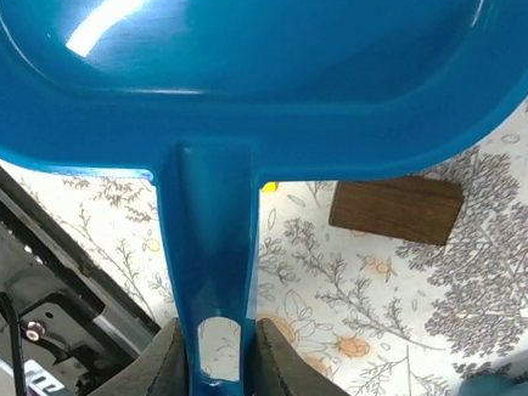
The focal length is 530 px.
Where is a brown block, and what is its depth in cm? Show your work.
Position in the image: (406, 207)
Edges: (335, 194), (457, 216)
Size in pixels = sqrt((457 - 335)^2 + (216 - 194)^2) = 124 px
Actual size: about 5.9 cm
Depth = focal length * actual size / size in pixels = 530 * 5.9 / 124 = 25.2 cm
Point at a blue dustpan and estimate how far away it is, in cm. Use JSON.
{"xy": [209, 79], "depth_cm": 11.4}
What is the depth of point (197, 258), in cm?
11.5
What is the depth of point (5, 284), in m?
0.375
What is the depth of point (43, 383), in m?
0.446
